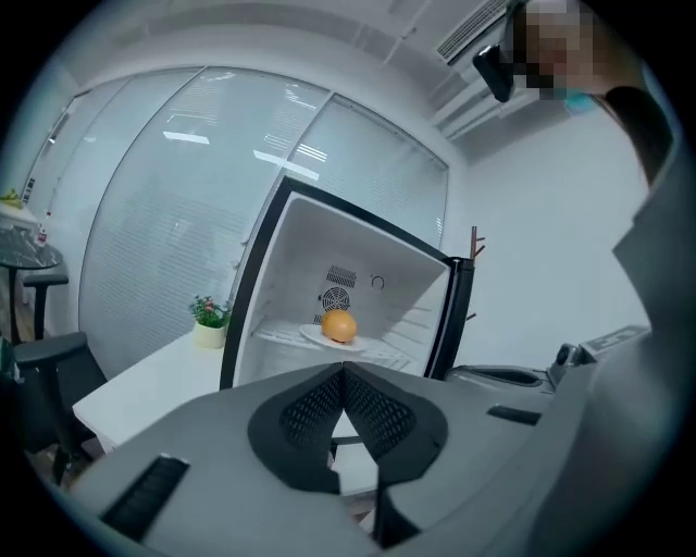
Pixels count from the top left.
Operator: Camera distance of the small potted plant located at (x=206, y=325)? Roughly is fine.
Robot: 47 cm
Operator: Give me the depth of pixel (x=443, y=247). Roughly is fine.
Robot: 101 cm
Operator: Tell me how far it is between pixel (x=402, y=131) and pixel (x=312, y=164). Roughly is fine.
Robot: 81 cm
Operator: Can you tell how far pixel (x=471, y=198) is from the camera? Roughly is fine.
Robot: 108 cm
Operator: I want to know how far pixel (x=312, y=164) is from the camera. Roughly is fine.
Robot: 74 cm
